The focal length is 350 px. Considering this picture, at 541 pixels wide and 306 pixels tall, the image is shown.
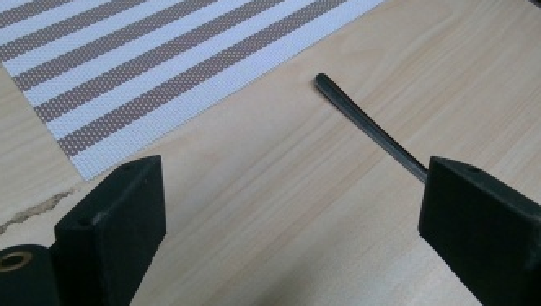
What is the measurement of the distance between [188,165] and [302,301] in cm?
7.6

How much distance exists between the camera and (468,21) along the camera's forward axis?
9.46 inches

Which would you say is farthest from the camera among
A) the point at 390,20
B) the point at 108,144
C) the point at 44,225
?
the point at 390,20

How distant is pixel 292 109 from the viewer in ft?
0.60

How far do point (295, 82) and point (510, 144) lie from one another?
0.12 meters

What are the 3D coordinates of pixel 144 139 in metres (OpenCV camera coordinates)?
(-0.059, -0.006, 0.164)

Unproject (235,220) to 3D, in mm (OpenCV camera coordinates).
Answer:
(-15, 29, 152)

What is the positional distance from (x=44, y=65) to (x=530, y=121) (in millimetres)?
267

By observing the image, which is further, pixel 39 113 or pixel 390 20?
pixel 390 20

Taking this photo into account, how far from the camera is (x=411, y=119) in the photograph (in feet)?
0.63

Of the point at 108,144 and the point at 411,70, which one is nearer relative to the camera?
the point at 108,144

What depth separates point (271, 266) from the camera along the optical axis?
0.475 feet

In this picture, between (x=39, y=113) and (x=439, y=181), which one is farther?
(x=39, y=113)

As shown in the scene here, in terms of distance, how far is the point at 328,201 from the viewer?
0.16 metres

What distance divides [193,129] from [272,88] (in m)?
0.05

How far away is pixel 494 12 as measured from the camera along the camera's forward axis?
0.819ft

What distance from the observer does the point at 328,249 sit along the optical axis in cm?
15.1

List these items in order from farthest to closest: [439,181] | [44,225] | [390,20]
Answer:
[390,20] > [44,225] > [439,181]

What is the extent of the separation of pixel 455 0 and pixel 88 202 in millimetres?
271

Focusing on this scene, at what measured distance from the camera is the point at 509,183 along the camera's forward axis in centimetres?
18.2

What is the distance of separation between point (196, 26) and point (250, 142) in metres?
0.08

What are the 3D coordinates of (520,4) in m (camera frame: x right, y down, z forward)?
(0.181, -0.108, 0.258)

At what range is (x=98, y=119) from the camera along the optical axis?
0.543ft
